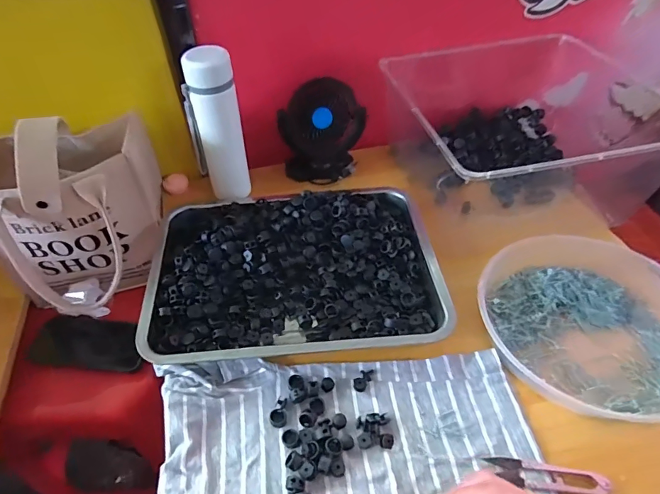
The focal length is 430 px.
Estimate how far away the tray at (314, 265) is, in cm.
52.9
